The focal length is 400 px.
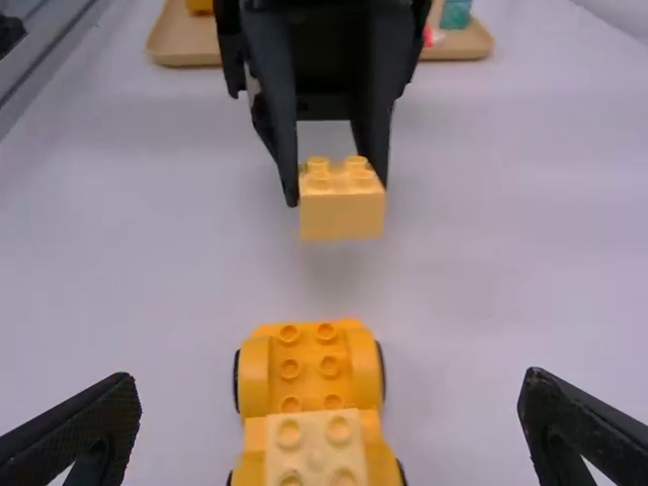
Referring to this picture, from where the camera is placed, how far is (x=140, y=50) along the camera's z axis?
448mm

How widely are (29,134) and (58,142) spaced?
3.0 cm

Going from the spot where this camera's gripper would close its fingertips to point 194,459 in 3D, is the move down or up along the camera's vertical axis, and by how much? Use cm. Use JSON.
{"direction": "down", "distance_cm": 5.3}

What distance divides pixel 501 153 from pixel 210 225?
0.771ft

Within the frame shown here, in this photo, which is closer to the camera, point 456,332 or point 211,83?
point 456,332

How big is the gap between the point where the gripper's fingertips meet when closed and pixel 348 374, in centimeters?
6.9

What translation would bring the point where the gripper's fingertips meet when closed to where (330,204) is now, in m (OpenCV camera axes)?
(0.001, -0.051, 0.055)

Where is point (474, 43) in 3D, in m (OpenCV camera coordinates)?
(0.176, -0.242, 0.465)

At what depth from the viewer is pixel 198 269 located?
0.231m

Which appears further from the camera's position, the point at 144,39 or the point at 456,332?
the point at 144,39

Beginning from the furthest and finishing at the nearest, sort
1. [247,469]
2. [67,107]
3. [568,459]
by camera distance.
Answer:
[67,107] → [247,469] → [568,459]

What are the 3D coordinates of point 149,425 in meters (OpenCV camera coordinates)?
(-0.076, 0.077, 0.171)

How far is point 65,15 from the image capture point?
448 mm

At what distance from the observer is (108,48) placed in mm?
450

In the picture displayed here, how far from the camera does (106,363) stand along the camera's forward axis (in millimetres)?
189

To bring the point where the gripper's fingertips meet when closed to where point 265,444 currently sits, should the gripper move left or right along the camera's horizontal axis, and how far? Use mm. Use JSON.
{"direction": "left", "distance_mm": 22}

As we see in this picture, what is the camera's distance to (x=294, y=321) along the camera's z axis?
209 mm

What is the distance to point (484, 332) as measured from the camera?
20.7 cm

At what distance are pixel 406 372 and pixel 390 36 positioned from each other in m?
0.153

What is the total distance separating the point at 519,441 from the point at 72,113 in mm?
409

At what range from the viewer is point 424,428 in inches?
6.81

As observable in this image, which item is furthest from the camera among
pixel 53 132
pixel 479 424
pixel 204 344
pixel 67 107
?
pixel 67 107

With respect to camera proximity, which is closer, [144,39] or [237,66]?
[237,66]

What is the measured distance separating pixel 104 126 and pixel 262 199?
0.172 metres

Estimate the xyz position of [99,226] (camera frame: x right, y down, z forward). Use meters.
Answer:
(-0.145, -0.014, 0.253)

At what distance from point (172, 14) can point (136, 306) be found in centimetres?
46.9

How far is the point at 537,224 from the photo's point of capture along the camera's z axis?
265 mm
